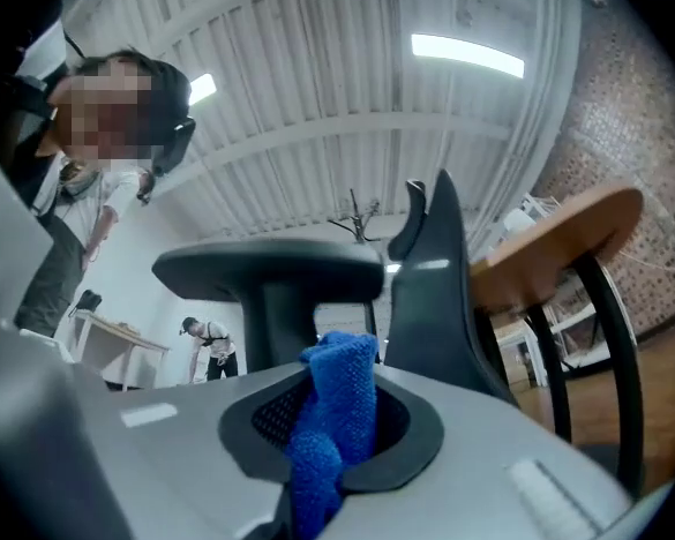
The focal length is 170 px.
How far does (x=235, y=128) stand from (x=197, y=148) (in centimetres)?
64.8

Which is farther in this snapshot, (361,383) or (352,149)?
(352,149)

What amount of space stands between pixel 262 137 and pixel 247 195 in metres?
1.049

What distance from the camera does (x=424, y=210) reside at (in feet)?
1.547

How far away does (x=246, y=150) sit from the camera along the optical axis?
177.9 cm

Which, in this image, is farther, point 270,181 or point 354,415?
point 270,181

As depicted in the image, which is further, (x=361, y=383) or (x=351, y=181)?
(x=351, y=181)

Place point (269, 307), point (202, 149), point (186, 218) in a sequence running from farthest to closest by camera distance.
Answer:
1. point (186, 218)
2. point (202, 149)
3. point (269, 307)

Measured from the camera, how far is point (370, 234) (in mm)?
2781

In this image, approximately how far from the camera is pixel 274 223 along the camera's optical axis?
3.018 meters

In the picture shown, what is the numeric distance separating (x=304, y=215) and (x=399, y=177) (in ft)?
5.447

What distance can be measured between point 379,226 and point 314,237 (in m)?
1.106

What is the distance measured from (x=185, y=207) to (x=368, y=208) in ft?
10.638

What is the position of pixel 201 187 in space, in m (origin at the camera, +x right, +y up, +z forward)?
(-2.139, 1.319, 2.196)

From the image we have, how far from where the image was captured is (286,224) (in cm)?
305.6

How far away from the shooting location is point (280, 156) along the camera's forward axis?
2061mm

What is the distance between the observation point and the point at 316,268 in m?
0.122

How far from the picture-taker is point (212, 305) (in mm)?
3083

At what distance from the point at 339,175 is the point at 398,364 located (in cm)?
252.0

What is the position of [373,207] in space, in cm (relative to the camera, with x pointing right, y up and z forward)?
(59.2, 104.4, 277.6)

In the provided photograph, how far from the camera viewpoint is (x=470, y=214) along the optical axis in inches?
105.71

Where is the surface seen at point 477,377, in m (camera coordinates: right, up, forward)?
(0.175, -0.133, 0.161)

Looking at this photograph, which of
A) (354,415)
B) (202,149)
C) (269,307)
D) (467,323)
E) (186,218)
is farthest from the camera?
(186,218)
